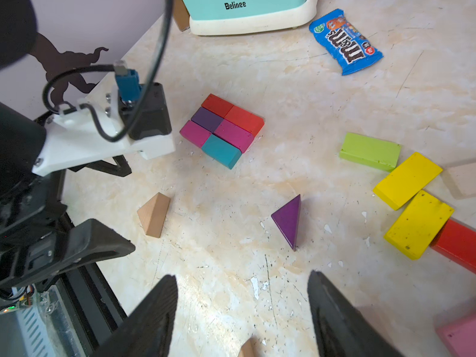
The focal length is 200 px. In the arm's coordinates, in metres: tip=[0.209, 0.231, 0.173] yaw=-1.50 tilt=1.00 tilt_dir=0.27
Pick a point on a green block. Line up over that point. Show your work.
Green block: pixel (372, 152)
Spot straight below the gripper: (284, 288)
Error right in the image ≈ 0.120 m
Error up in the image ≈ 0.135 m
Image right, in the arm's axes = (cos(yaw), sin(yaw)) = (cos(-1.50), sin(-1.50)) = (0.071, -0.997)
Image up, in the arm's axes = (-sin(yaw), cos(yaw)) = (0.997, 0.071)
Move = error right · image right + error up · image up = 0.120 · (0.071, -0.997) + 0.135 · (0.997, 0.071) = (0.143, -0.110) m
New position = tip + move = (0.209, 0.231) + (0.143, -0.110) = (0.352, 0.121) m
Distance to move = √(0.143² + (-0.110)²) = 0.180 m
Lined up before the move (within 0.02 m)? 0.180 ≥ 0.02, so no
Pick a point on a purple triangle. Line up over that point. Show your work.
Purple triangle: pixel (285, 216)
Spot straight below the gripper: (284, 288)
Error right in the image ≈ 0.012 m
Error up in the image ≈ 0.067 m
Image right, in the arm's axes = (cos(yaw), sin(yaw)) = (cos(-1.50), sin(-1.50)) = (0.071, -0.997)
Image up, in the arm's axes = (-sin(yaw), cos(yaw)) = (0.997, 0.071)
Move = error right · image right + error up · image up = 0.012 · (0.071, -0.997) + 0.067 · (0.997, 0.071) = (0.068, -0.007) m
New position = tip + move = (0.209, 0.231) + (0.068, -0.007) = (0.277, 0.224) m
Distance to move = √(0.068² + (-0.007)²) = 0.068 m
Lined up before the move (within 0.02 m)? 0.068 ≥ 0.02, so no
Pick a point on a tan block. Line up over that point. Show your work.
Tan block: pixel (152, 211)
Spot straight below the gripper: (284, 288)
Error right in the image ≈ -0.173 m
Error up in the image ≈ 0.088 m
Image right, in the arm's axes = (cos(yaw), sin(yaw)) = (cos(-1.50), sin(-1.50)) = (0.071, -0.997)
Image up, in the arm's axes = (-sin(yaw), cos(yaw)) = (0.997, 0.071)
Move = error right · image right + error up · image up = -0.173 · (0.071, -0.997) + 0.088 · (0.997, 0.071) = (0.075, 0.179) m
New position = tip + move = (0.209, 0.231) + (0.075, 0.179) = (0.284, 0.410) m
Distance to move = √(0.075² + 0.179²) = 0.194 m
Lined up before the move (within 0.02 m)? 0.194 ≥ 0.02, so no
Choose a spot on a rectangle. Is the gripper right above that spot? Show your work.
Rectangle: pixel (426, 214)
Spot straight below the gripper: (284, 288)
Error right in the image ≈ 0.150 m
Error up in the image ≈ 0.062 m
Image right, in the arm's axes = (cos(yaw), sin(yaw)) = (cos(-1.50), sin(-1.50)) = (0.071, -0.997)
Image up, in the arm's axes = (-sin(yaw), cos(yaw)) = (0.997, 0.071)
Move = error right · image right + error up · image up = 0.150 · (0.071, -0.997) + 0.062 · (0.997, 0.071) = (0.072, -0.145) m
New position = tip + move = (0.209, 0.231) + (0.072, -0.145) = (0.281, 0.086) m
Distance to move = √(0.072² + (-0.145)²) = 0.162 m
Lined up (within 0.02 m)? 0.162 ≥ 0.02, so no
